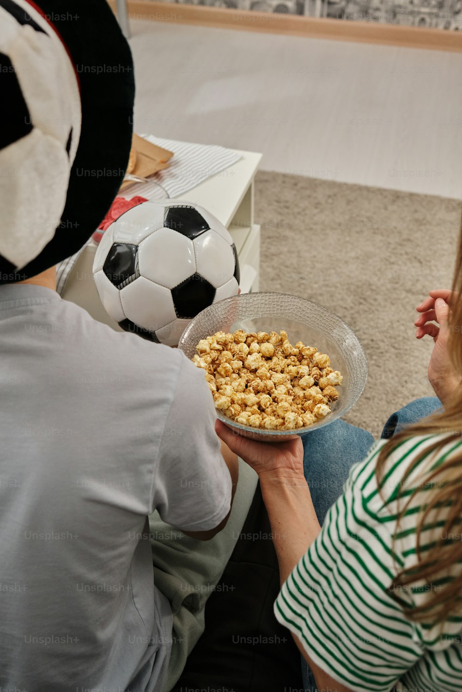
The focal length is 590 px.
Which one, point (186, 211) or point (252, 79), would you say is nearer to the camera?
point (186, 211)

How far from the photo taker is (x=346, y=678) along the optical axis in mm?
602

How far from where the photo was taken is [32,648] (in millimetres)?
597

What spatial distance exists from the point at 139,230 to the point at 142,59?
8.76ft

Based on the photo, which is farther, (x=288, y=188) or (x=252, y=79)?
(x=252, y=79)

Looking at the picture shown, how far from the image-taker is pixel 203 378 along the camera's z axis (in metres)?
0.61

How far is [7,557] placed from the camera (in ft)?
1.78

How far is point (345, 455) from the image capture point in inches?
40.8

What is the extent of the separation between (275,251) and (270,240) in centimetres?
7

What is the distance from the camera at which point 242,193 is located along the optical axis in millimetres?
1474

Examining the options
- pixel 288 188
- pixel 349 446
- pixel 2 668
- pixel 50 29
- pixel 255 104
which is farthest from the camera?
pixel 255 104

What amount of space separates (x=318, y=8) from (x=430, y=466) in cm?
358

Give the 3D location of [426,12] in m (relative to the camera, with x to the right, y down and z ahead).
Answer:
(1.10, -1.87, 3.29)

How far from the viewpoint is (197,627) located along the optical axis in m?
0.82

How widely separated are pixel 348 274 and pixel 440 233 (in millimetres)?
445

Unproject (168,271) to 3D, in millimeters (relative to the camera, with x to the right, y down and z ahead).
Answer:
(-115, -138, 1081)

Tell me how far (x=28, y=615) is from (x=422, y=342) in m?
1.54

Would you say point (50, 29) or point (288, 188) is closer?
point (50, 29)

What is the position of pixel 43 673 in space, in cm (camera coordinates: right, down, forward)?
(-20, 36, 63)

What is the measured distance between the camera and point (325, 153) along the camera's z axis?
266 centimetres

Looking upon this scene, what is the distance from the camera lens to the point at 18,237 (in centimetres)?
51

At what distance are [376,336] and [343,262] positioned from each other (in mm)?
366

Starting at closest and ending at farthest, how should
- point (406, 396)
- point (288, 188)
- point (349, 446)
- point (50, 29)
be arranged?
1. point (50, 29)
2. point (349, 446)
3. point (406, 396)
4. point (288, 188)
